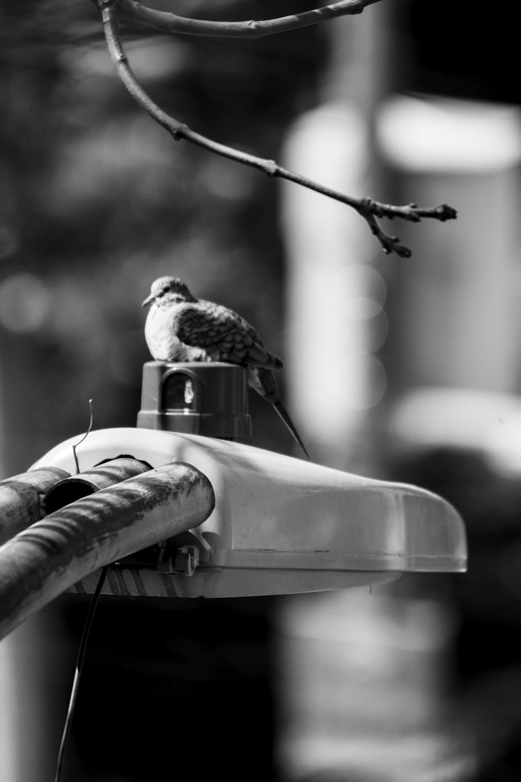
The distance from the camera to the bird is 0.144m.
